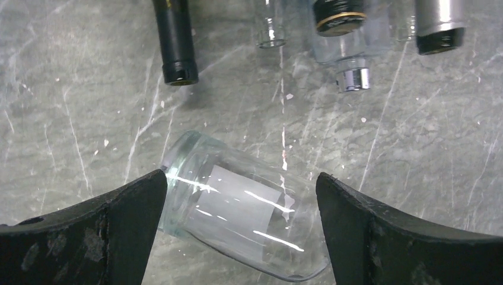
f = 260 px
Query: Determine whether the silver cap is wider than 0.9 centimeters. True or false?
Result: True
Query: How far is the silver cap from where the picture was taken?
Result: 26.3 centimeters
